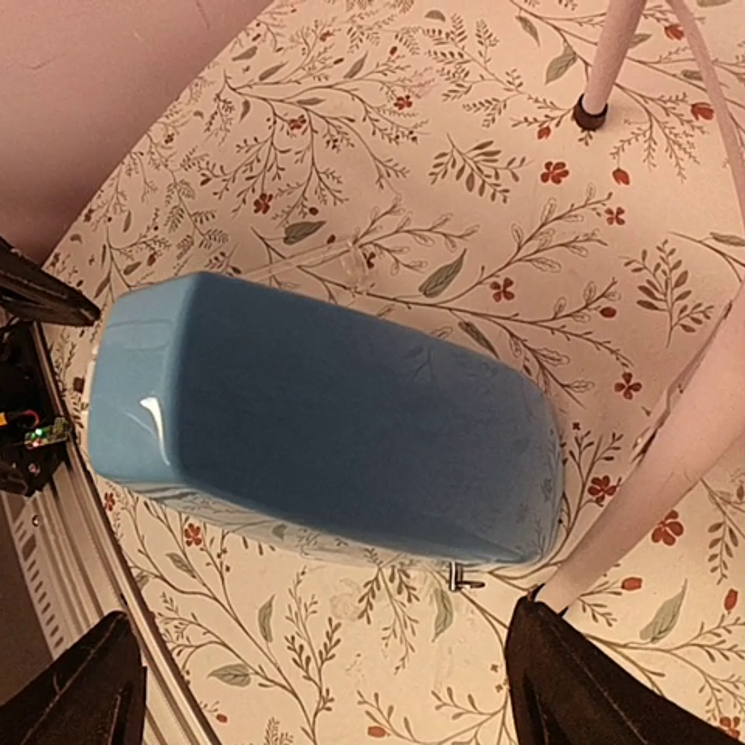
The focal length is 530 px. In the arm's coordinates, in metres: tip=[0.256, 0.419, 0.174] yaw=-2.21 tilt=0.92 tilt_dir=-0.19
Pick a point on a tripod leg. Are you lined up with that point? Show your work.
Tripod leg: at (601, 86)
Going straight down, the gripper lands at: (498, 583)
Error right in the picture ≈ 0.100 m
Error up in the picture ≈ 0.213 m
Picture right, in the arm's axes = (cos(yaw), sin(yaw)) = (cos(-2.21), sin(-2.21)) = (-0.597, -0.803)
Picture up, in the arm's axes = (-sin(yaw), cos(yaw)) = (0.803, -0.597)
Move = error right · picture right + error up · picture up = 0.100 · (-0.597, -0.803) + 0.213 · (0.803, -0.597) = (0.111, -0.207) m
Target = tip + move = (0.256, 0.419) + (0.111, -0.207) = (0.367, 0.212) m
Length of the move = √(0.111² + (-0.207)²) = 0.235 m
Lined up (within 0.02 m)? 0.235 ≥ 0.02, so no
